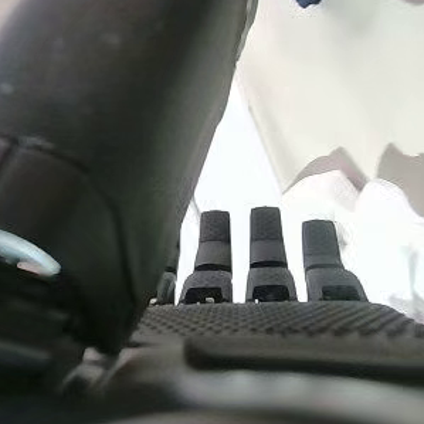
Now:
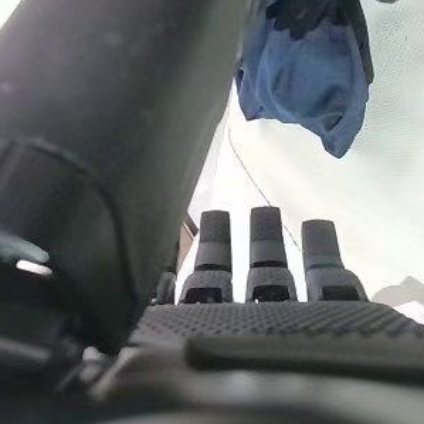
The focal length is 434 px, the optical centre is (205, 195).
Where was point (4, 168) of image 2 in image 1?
on the gripper
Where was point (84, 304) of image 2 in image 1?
on the gripper
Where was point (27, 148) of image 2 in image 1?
on the gripper
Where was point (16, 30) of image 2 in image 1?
on the gripper
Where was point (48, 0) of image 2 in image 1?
on the gripper
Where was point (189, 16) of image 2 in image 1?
on the gripper
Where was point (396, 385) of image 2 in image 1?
on the gripper
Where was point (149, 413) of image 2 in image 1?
on the gripper
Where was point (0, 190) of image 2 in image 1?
on the gripper
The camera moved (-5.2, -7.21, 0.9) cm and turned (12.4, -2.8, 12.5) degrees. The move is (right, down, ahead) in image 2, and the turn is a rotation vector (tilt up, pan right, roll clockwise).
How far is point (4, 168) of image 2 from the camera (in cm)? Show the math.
Same point in image 1: it moves with the camera, so can't triangulate
Depth by eye ≈ 5.1 cm
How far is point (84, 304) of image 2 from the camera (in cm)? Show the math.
Same point in image 1: it moves with the camera, so can't triangulate
Depth by eye ≈ 5.5 cm
